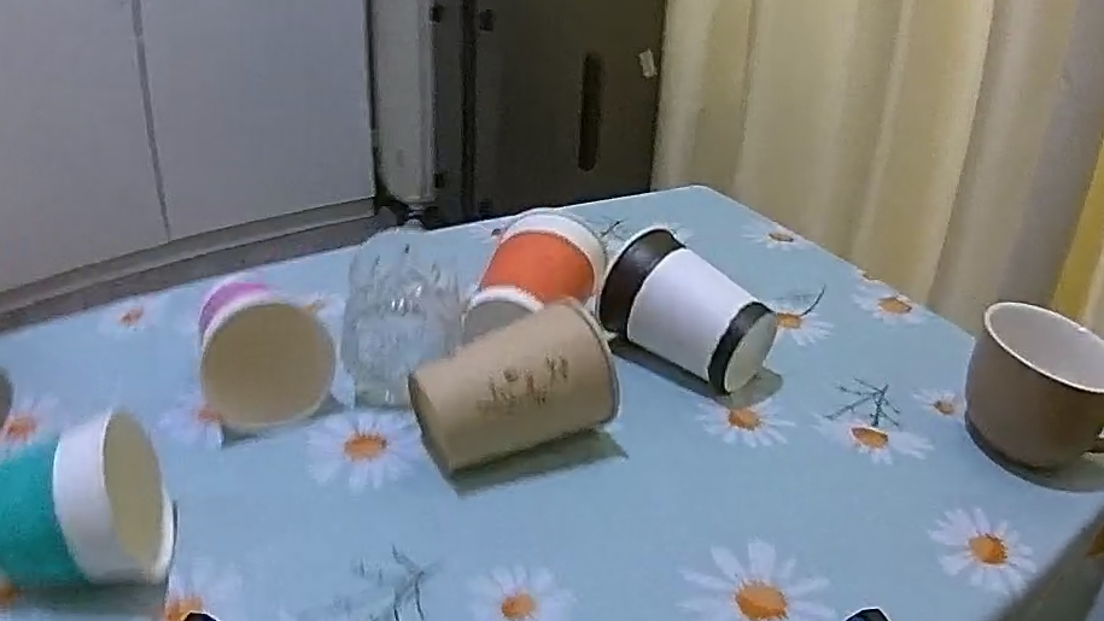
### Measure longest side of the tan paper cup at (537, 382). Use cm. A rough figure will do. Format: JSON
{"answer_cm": 10}

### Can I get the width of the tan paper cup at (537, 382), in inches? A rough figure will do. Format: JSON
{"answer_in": 2}

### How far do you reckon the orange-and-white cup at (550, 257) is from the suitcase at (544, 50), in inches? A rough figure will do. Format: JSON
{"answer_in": 37}

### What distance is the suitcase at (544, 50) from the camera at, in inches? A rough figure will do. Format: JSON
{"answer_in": 47}

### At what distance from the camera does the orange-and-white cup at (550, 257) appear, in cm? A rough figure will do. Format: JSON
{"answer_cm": 44}

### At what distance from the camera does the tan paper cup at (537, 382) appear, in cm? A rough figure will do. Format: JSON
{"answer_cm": 35}

